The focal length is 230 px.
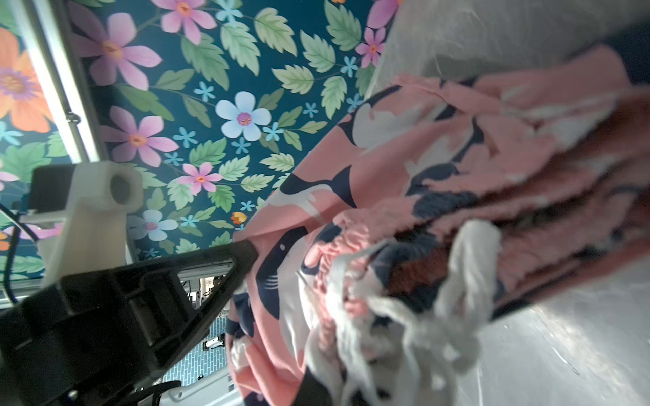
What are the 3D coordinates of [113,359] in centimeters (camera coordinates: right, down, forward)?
(-12.4, 8.4, 12.5)

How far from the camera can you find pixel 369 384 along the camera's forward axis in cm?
6.0

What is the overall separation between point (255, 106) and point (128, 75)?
0.561 ft

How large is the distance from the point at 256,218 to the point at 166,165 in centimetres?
36.0

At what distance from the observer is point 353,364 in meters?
0.065

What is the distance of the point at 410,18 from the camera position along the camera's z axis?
29.5cm

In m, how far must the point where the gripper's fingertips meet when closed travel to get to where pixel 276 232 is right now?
0.090

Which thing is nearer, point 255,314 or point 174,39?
point 255,314

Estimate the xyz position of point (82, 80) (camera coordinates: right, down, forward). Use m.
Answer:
(-0.326, -0.137, 0.288)

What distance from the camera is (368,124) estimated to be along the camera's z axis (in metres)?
0.212

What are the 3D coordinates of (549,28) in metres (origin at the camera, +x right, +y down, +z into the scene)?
(0.161, -0.121, 0.173)

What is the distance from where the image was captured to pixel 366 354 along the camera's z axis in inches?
2.65

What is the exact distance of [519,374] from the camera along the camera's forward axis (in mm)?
193

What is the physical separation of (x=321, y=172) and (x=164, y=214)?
47.2 cm

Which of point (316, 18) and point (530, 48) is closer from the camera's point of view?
point (530, 48)

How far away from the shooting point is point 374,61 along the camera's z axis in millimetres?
420

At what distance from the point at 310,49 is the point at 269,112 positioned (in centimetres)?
12.5

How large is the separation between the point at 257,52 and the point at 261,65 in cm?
1.8

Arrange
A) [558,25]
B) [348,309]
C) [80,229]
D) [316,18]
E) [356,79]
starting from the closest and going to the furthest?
[348,309] < [80,229] < [558,25] < [316,18] < [356,79]

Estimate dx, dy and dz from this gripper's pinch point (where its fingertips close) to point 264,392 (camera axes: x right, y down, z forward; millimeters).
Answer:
(-44, 59, 41)

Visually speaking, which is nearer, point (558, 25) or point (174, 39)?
point (558, 25)

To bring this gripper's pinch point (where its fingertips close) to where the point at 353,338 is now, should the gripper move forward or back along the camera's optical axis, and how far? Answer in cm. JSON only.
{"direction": "back", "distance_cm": 2.4}

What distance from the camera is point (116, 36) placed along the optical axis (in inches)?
11.40

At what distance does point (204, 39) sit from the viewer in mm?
325

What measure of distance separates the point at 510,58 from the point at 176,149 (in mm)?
489

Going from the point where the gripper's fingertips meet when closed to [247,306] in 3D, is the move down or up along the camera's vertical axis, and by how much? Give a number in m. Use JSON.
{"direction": "down", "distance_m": 0.022}

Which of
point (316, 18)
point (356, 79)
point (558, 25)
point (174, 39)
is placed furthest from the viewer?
point (356, 79)
